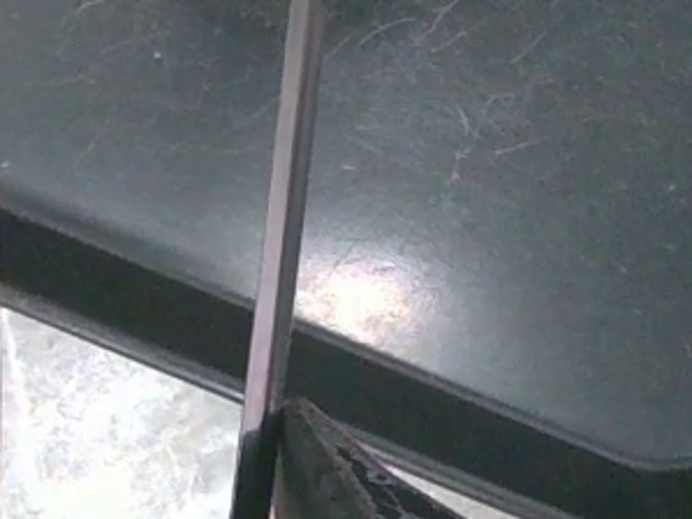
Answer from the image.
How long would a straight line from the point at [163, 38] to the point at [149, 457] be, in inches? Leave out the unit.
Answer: 4.6
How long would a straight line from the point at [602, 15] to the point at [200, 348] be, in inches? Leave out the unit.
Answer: 4.7
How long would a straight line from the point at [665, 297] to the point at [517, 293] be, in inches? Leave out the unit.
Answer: 1.4
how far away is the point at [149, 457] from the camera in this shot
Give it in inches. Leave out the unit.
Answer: 11.0
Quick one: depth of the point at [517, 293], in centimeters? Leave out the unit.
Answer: 26.4
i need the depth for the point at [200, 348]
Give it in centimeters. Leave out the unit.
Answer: 24.7
